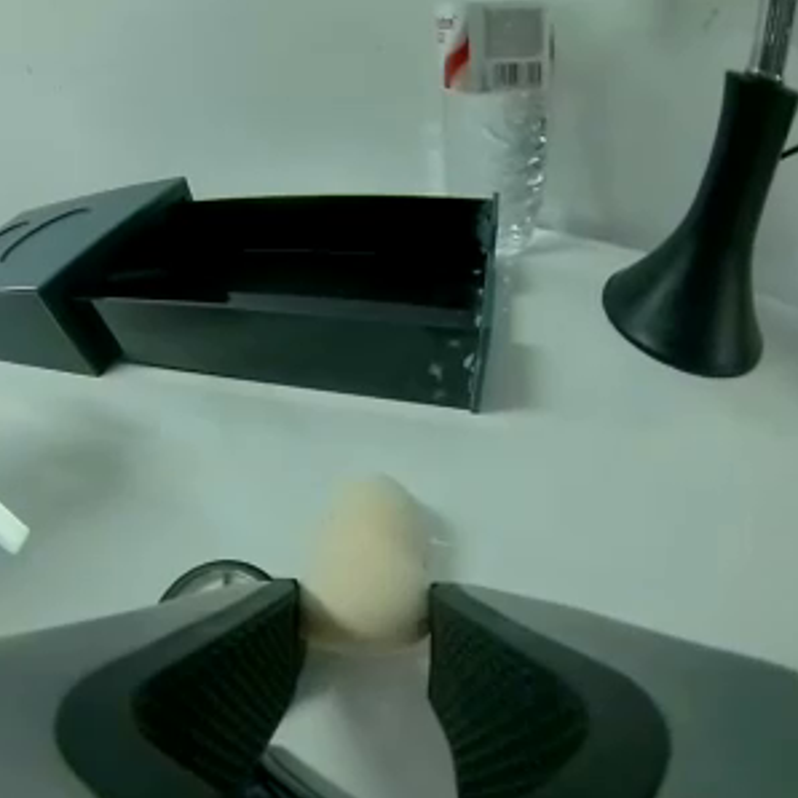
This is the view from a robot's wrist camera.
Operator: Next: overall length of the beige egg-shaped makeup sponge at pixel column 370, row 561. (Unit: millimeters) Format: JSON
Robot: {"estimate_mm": 52}
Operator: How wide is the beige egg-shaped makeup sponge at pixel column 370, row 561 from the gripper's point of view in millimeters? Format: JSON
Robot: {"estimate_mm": 37}
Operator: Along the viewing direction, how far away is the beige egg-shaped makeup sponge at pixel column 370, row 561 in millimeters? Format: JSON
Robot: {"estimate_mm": 119}
